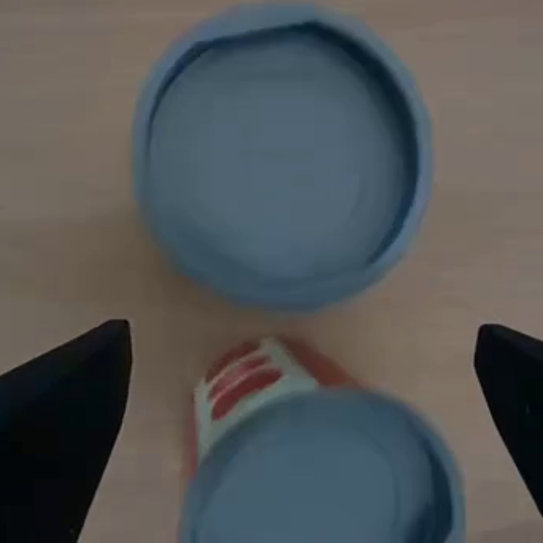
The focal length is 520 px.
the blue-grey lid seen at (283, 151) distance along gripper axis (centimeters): 1.9
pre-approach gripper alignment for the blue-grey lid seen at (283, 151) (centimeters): left by 0.7, up by 3.9
